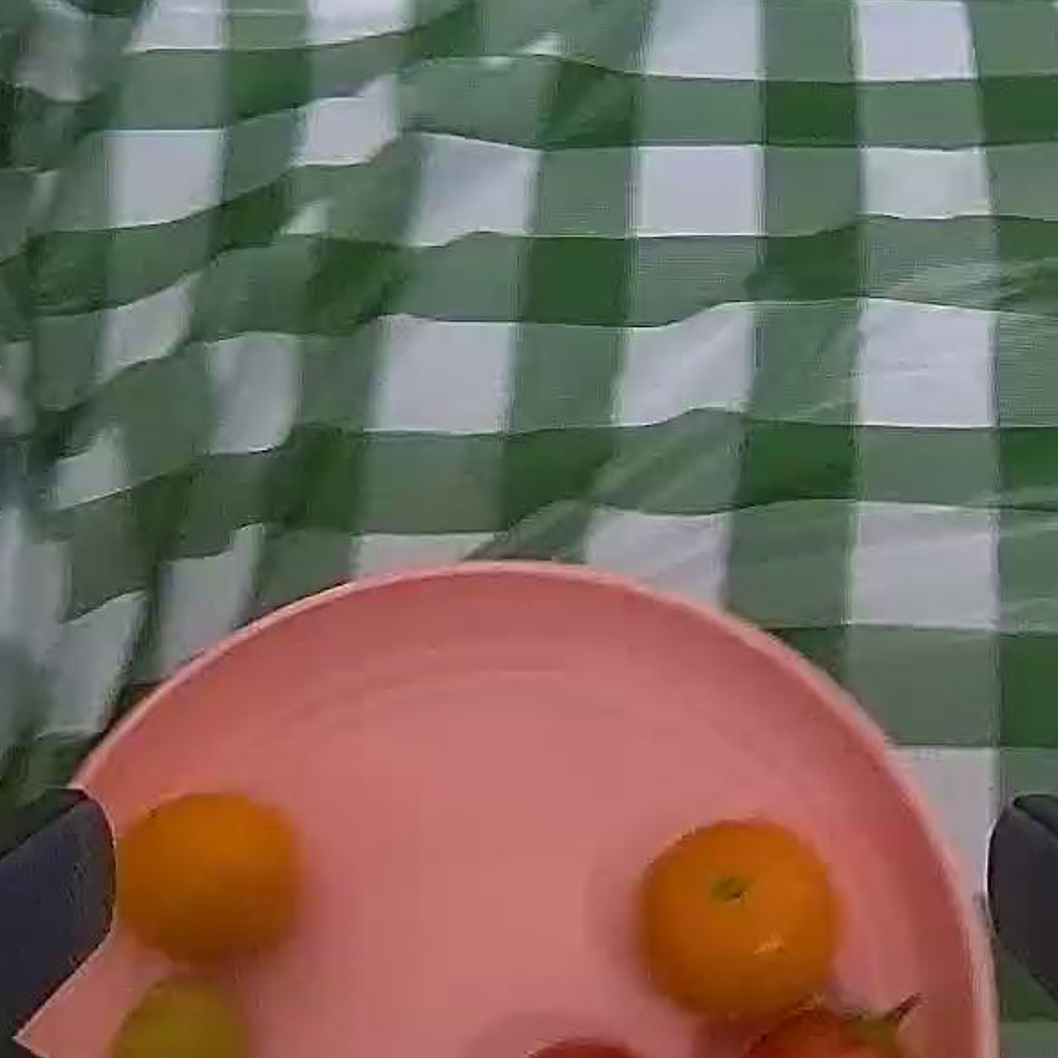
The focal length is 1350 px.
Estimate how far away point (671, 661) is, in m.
0.274
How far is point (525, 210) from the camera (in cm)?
35.6
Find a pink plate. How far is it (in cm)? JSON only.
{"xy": [480, 744], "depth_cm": 28.0}
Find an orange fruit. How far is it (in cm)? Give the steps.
Position in the image: (740, 916)
Edge pixels: (639, 920), (840, 920)
Apparent size = 840 − 639 = 201 px
Physical size ≈ 3.7 cm
Distance = focal length × physical size / apparent size = 1350 × 3.7 / 201 = 24.9 cm
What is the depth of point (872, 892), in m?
0.243
